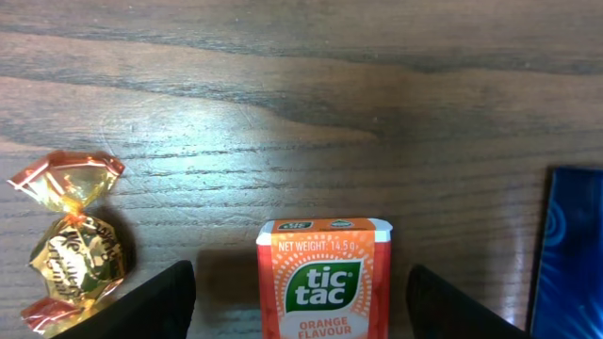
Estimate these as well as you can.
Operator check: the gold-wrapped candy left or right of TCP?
left
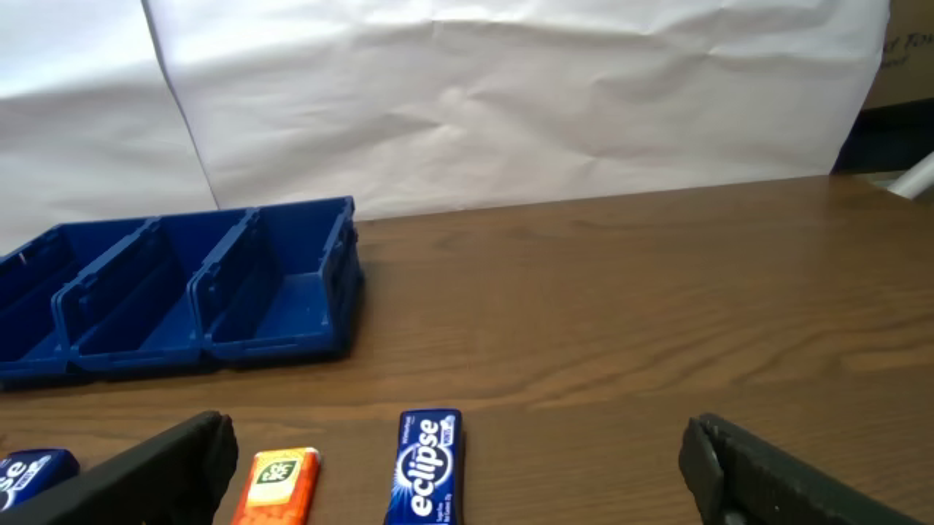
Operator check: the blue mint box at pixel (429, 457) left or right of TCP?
left
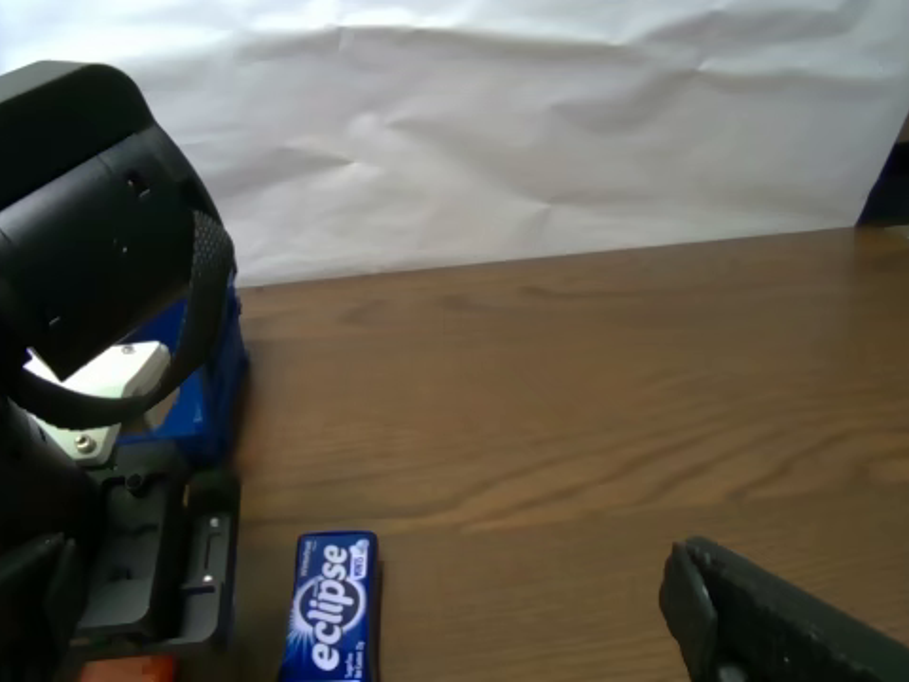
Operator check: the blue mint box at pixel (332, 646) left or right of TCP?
left
